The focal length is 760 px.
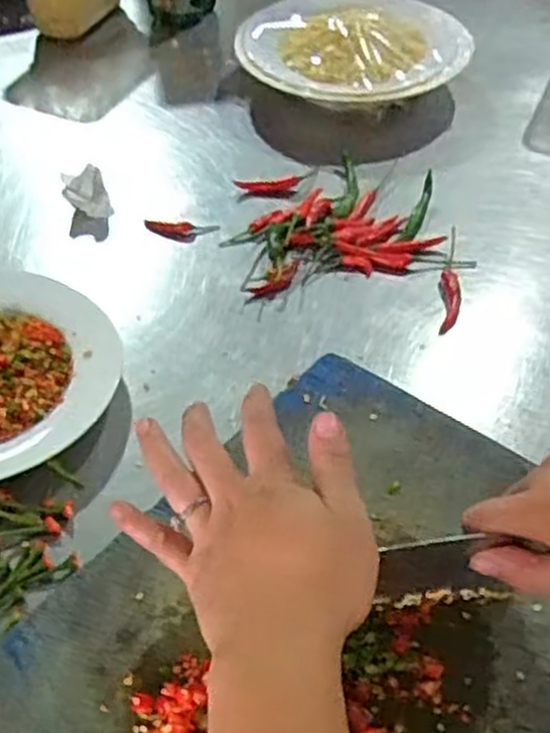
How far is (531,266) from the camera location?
0.62 meters

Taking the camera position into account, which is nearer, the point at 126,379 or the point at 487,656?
the point at 487,656

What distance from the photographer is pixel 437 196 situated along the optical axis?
0.68 meters

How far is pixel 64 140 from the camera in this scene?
748 mm

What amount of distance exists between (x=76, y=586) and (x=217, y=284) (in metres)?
0.28

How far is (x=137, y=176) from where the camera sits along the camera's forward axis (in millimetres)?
690

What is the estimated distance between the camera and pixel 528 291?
58.9 cm

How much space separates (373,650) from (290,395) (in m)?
0.18

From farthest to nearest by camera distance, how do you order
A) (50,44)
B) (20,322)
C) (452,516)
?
(50,44) > (20,322) > (452,516)

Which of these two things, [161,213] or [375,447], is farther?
[161,213]

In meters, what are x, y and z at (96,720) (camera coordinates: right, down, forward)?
(-0.082, 0.163, 0.328)

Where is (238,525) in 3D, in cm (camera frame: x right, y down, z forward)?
(-1.6, 6.8, 31.8)

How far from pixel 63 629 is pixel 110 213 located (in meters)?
0.40

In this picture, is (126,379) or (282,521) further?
(126,379)

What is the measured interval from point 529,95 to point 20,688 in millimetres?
742

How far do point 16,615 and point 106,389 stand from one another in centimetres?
16.8

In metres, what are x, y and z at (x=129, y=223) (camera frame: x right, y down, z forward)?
(-0.123, -0.118, 0.648)

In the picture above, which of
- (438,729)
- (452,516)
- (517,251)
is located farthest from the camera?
(517,251)

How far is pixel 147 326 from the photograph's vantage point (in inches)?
21.68

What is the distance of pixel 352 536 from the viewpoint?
0.975ft

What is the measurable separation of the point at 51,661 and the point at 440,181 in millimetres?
520

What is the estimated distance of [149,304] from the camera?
56.7 centimetres

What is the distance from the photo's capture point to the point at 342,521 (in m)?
0.30
